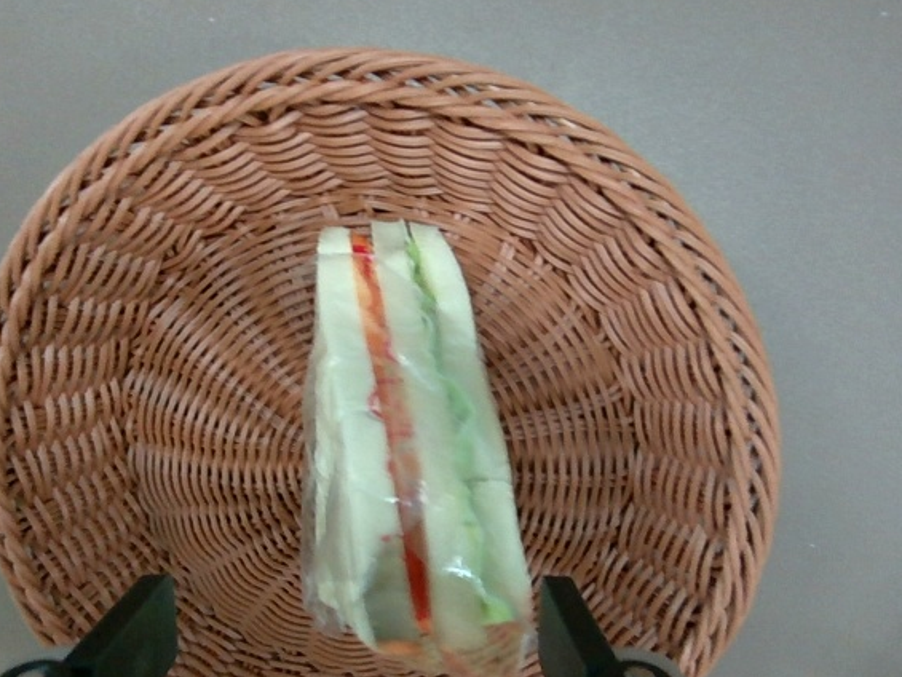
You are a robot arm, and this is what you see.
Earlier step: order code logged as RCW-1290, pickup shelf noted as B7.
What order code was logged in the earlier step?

RCW-1290

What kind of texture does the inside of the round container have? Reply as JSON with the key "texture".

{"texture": "woven"}

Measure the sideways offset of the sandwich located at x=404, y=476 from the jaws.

right 0.4 inches

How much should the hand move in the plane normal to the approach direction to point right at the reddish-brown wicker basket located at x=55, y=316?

left 4.7 inches and up 2.6 inches

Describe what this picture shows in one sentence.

A sandwich in clear plastic wrap lies in a round brown wicker basket on a grey surface, with two dark gripper fingers at the bottom edge.

